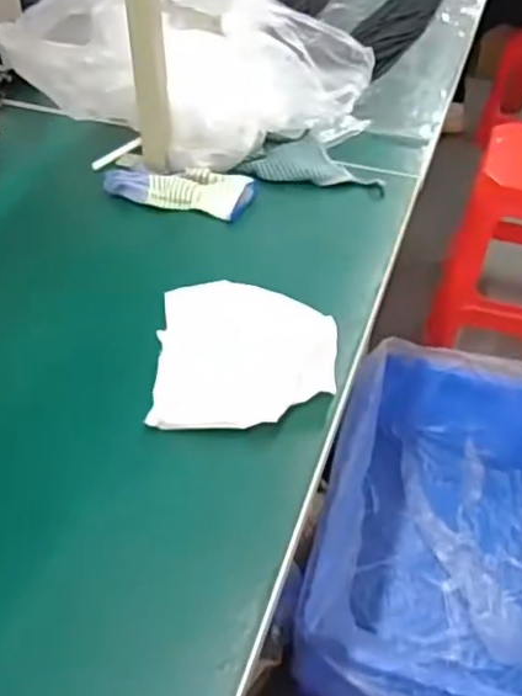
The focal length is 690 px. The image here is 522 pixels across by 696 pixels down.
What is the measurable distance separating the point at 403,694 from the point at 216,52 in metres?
0.89

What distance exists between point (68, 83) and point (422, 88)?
0.56 metres

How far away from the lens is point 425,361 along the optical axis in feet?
4.52

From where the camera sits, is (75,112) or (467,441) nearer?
(75,112)

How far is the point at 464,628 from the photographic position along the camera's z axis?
124.5 centimetres

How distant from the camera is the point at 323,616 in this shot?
3.349 feet

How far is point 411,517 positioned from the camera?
141.7 centimetres

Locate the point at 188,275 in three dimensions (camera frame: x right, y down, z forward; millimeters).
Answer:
(-90, -92, 861)

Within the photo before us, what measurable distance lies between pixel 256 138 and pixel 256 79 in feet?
0.27

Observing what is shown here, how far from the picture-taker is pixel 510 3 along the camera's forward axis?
215.4 cm

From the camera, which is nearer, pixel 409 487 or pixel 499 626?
pixel 499 626

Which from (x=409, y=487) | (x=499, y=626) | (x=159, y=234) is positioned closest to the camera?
(x=159, y=234)

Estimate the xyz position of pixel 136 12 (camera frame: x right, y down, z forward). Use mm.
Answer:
(-140, -376, 760)

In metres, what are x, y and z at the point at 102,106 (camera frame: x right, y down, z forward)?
(-0.204, -0.312, 0.881)

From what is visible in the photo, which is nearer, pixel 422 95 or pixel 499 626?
pixel 422 95

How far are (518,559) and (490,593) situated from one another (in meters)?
0.10

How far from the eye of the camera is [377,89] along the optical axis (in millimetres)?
1094

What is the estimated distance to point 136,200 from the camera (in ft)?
2.76

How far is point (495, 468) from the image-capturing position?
1488 mm

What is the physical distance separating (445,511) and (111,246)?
0.93 metres

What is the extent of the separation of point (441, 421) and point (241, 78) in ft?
2.96

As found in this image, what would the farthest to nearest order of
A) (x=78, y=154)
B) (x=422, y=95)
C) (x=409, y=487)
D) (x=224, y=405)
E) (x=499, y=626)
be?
(x=409, y=487) → (x=499, y=626) → (x=422, y=95) → (x=78, y=154) → (x=224, y=405)

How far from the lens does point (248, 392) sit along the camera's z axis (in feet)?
2.02
